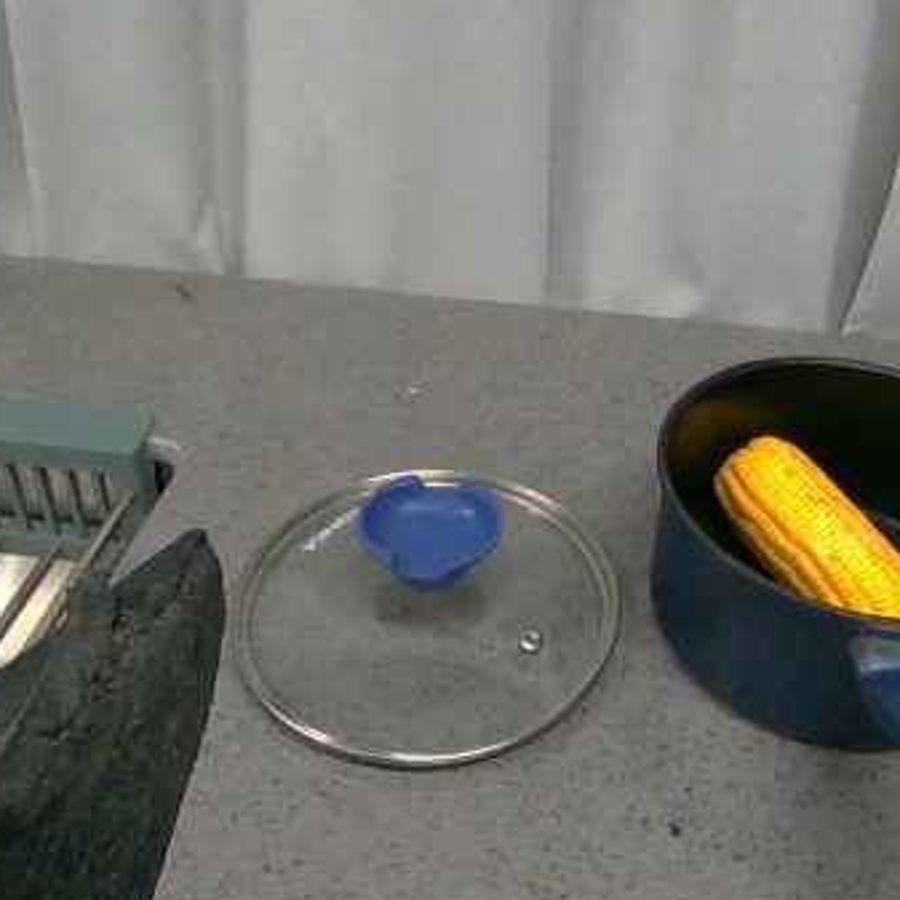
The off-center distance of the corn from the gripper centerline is nine centimetres right.
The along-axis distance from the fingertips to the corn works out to twenty-eight centimetres.
